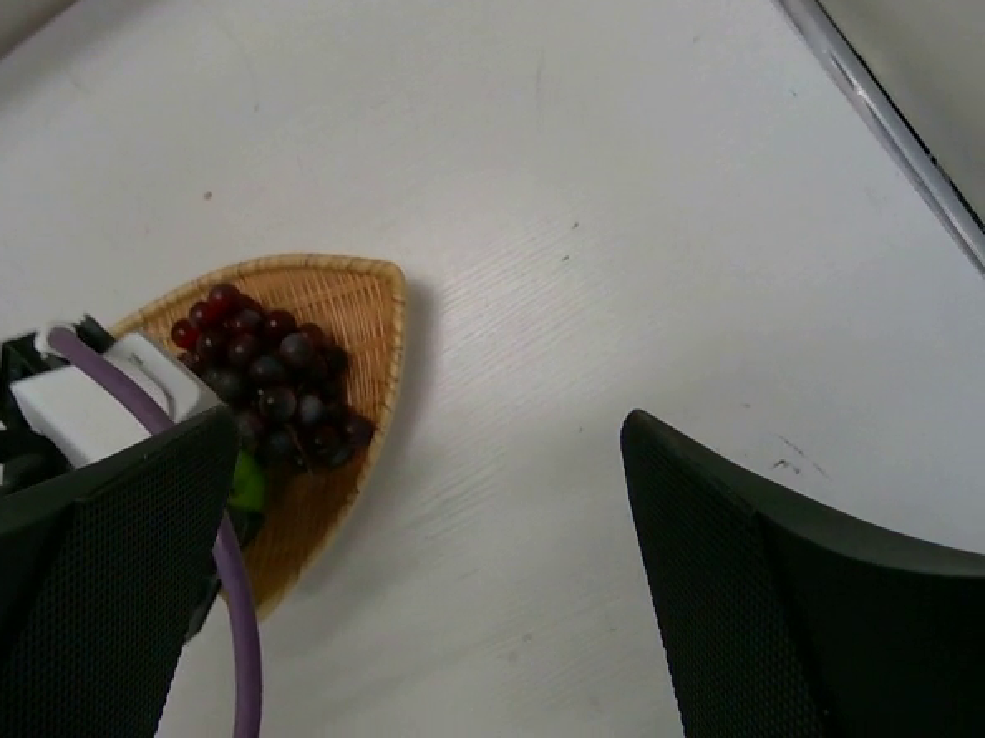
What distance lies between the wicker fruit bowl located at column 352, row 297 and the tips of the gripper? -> 27.1 cm.
